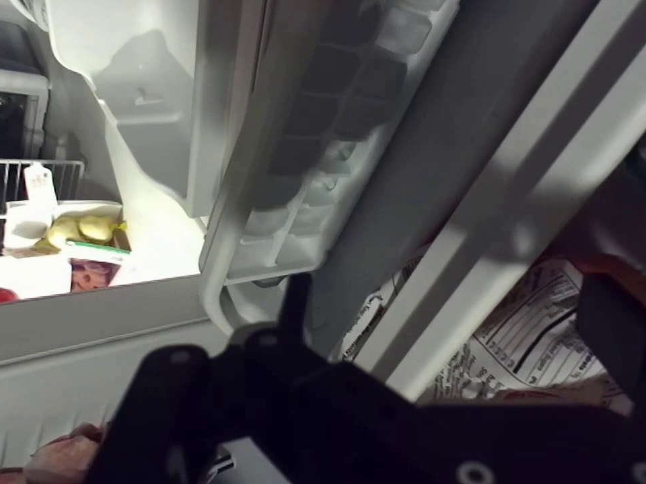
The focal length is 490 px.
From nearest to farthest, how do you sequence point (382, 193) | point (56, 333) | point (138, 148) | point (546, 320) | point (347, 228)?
1. point (546, 320)
2. point (382, 193)
3. point (347, 228)
4. point (56, 333)
5. point (138, 148)

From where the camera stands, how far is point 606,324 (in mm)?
138

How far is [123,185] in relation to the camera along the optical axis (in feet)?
3.055

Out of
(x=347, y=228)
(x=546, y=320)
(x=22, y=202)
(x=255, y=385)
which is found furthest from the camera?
(x=22, y=202)

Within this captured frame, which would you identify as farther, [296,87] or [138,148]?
[138,148]

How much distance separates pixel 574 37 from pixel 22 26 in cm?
144.0

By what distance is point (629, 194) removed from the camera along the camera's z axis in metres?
0.189

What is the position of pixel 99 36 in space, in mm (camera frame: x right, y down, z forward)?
(-310, -287, 711)

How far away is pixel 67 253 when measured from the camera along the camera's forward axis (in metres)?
0.900

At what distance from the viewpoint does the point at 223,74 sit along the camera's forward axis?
0.500 m

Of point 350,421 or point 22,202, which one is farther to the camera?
point 22,202

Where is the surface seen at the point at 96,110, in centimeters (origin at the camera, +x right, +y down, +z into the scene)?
(-44.1, -25.7, 99.8)

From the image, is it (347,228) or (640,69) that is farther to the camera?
(347,228)

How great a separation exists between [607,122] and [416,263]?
0.118 metres

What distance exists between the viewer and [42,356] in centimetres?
48.5

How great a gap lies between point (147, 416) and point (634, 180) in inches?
7.44

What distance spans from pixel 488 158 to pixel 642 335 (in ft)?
0.400

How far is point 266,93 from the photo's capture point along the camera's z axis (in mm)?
324

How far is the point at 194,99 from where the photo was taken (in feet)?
1.706

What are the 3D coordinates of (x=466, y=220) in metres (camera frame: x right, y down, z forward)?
(0.064, -0.010, 0.215)

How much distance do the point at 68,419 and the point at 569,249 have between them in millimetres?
566

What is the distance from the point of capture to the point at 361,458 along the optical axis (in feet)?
0.269

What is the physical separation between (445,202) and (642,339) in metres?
0.137
